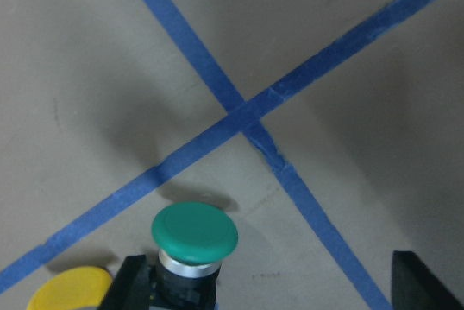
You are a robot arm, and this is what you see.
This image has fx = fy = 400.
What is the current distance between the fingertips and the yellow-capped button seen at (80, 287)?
Roughly 8.8 centimetres
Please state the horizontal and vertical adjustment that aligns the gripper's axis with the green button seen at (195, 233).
Left 2.9 centimetres, then up 0.7 centimetres
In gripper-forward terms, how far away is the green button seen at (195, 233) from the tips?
Roughly 1.2 centimetres
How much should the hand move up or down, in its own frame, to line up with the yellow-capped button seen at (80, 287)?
Down 2.2 centimetres
